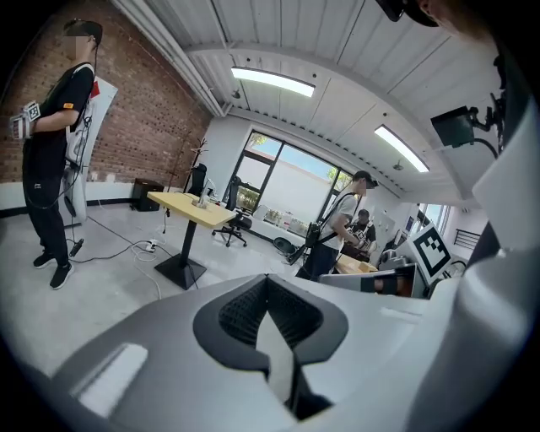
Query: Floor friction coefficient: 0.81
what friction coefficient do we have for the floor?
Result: 0.81
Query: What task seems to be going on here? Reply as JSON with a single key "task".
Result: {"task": "people working in a room with hand-held or wearable robotics gear, possibly recording demonstrations"}
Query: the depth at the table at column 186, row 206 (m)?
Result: 0.88m from the camera.
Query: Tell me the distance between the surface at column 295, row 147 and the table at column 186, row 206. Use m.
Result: ~3.31m
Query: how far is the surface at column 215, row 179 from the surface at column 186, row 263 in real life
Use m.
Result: I get 2.51m.
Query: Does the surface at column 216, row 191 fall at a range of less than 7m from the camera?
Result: Yep.
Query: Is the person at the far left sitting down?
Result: No, they're standing.
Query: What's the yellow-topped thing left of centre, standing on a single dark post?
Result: It's a small table with a yellow top.
